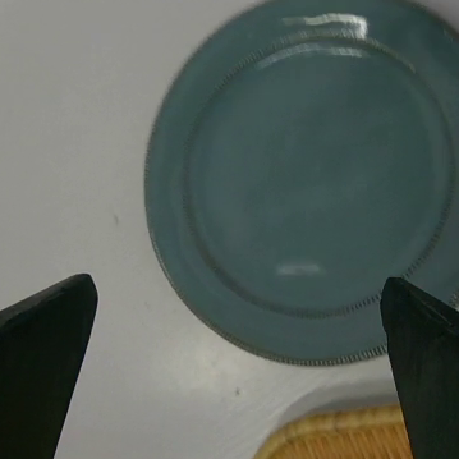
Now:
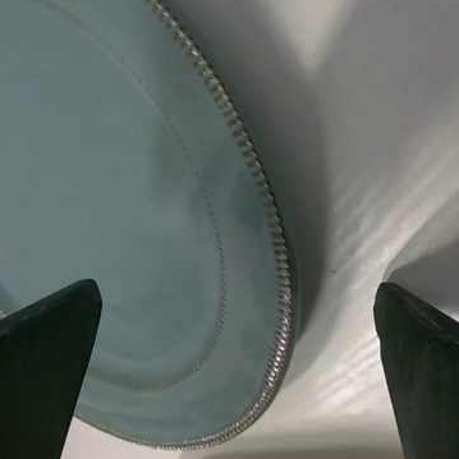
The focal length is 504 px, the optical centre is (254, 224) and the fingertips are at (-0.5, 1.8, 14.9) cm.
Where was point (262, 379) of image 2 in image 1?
[454, 295]
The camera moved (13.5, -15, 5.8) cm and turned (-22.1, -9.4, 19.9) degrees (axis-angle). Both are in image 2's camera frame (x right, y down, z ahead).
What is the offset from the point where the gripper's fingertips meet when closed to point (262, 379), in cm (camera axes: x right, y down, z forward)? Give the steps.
In image 1: (454, 295)
Lens distortion: small
With the camera's turn undone = (454, 295) rotated by (22.1, 9.4, -19.9) degrees = (548, -2)
Shift in y = -2 - 379 = -381 px
Pixels from centre = -2 - 224 = -226 px
Depth = (focal length × move down - pixels from centre × move ahead) / shift = (504 × (-15) - (-226) × 5.8) / (-381) = (-7560 - (-1310.8)) / (-381) = -6249.2 / (-381) = 16.4 cm
Right of the camera = (x - centre x) × depth / focal length = (262 - 254) × 16.4 / 504 = 0.3 cm
Down from the camera = (y - centre y) × depth / focal length = (379 - 224) × 16.4 / 504 = 5.0 cm
From the fingertips = (right, down, depth) - fingertips = (0.3, 5.0, 16.4) - (-0.5, 1.8, 14.9) = (0.8, 3.2, 1.5) cm
Between the fingers? no
